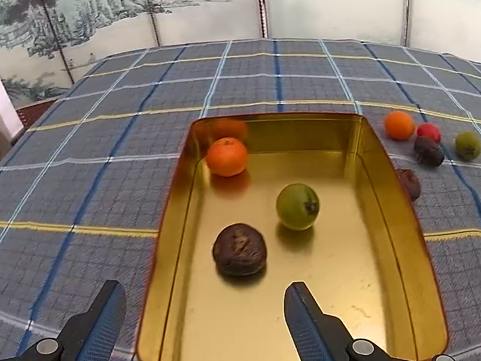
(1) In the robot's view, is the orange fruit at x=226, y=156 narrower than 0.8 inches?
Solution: no
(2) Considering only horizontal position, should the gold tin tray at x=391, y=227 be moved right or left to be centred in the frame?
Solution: left
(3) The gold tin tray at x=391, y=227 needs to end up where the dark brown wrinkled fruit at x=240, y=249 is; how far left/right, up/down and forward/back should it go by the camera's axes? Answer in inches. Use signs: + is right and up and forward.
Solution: (-5.0, -0.5, -0.2)
